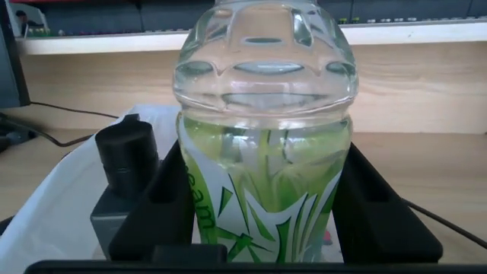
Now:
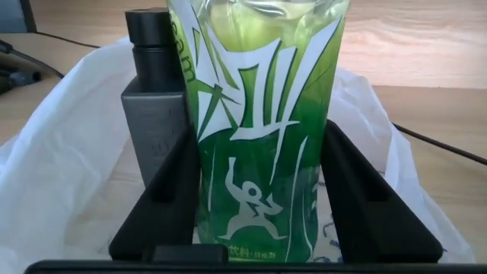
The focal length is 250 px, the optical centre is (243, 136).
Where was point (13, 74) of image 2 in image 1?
[9, 134]
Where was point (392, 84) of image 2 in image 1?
[375, 131]
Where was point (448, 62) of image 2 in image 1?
[426, 109]
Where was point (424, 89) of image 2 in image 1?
[406, 136]
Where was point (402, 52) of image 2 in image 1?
[381, 101]
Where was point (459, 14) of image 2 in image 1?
[430, 67]
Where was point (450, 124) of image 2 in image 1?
[429, 178]
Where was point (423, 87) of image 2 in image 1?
[405, 134]
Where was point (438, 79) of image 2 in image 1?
[419, 125]
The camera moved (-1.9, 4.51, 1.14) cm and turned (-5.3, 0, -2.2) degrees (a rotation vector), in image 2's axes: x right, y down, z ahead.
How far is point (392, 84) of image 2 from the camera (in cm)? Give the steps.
Match in image 1: (375, 131)
Lens distortion: small
Corrected for the turn = (375, 131) rotated by (5.3, 0, 2.2) degrees = (376, 113)
Parallax in y = 113 - 84 = 29 px
Pixels from centre = 113 - 136 = -23 px
Depth = (focal length × move down - pixels from centre × move ahead) / parallax = (250 × 4.51 - (-23) × 1.14) / 29 = (1127.5 - (-26.22)) / 29 = 1153.72 / 29 = 39.8 cm
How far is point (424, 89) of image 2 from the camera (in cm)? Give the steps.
Match in image 1: (406, 136)
Lens distortion: small
Corrected for the turn = (406, 136) rotated by (5.3, 0, 2.2) degrees = (407, 119)
Parallax in y = 119 - 89 = 30 px
Pixels from centre = 119 - 136 = -17 px
Depth = (focal length × move down - pixels from centre × move ahead) / parallax = (250 × 4.51 - (-17) × 1.14) / 30 = (1127.5 - (-19.38)) / 30 = 1146.88 / 30 = 38.2 cm
